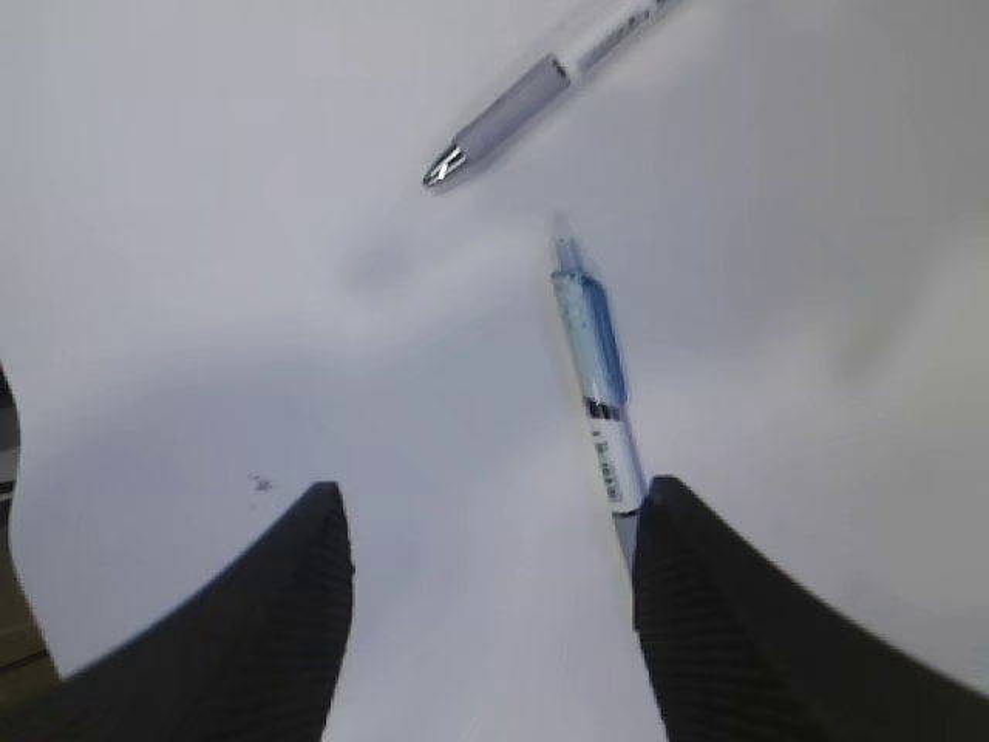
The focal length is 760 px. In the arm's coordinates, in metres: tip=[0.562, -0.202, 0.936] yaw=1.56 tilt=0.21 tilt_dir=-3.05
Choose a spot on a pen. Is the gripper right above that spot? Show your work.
Pen: pixel (612, 23)
Where the gripper would land: (491, 325)
Error right in the image ≈ 0.038 m
Error up in the image ≈ 0.095 m
Image right, in the arm's axes = (cos(yaw), sin(yaw)) = (cos(1.56), sin(1.56)) = (0.011, 1.000)
Image up, in the arm's axes = (-sin(yaw), cos(yaw)) = (-1.000, 0.011)
Move = error right × image right + error up × image up = 0.038 × (0.011, 1.000) + 0.095 × (-1.000, 0.011) = (-0.095, 0.039) m
Goal = tip + move = (0.562, -0.202) + (-0.095, 0.039) = (0.467, -0.163) m
Distance to move = √((-0.095)² + 0.039²) = 0.103 m
Lined up (within 0.02 m)? 0.103 ≥ 0.02, so no
